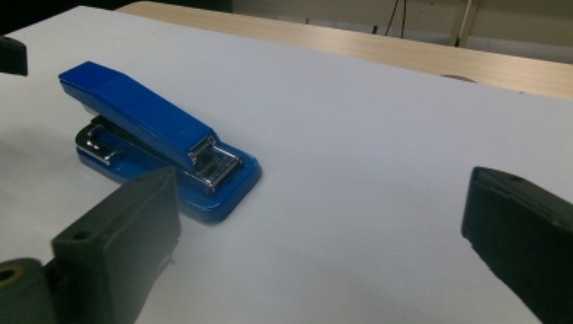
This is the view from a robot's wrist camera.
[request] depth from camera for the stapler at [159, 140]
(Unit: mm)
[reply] 172
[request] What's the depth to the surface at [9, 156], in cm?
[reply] 23.7
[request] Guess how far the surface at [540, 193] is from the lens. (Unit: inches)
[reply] 2.9
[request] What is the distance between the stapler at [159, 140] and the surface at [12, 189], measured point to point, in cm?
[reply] 12.3
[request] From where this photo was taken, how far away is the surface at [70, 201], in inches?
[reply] 7.8
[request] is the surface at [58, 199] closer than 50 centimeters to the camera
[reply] Yep.
